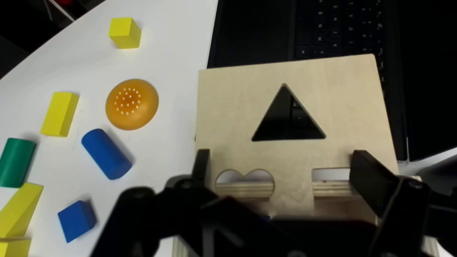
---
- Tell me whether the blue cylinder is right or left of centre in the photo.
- Left.
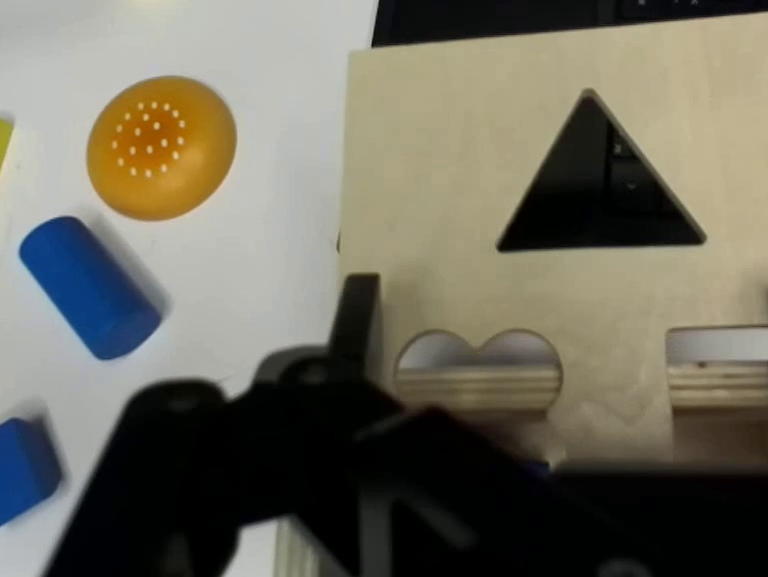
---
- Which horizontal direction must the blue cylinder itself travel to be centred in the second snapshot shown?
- Right.
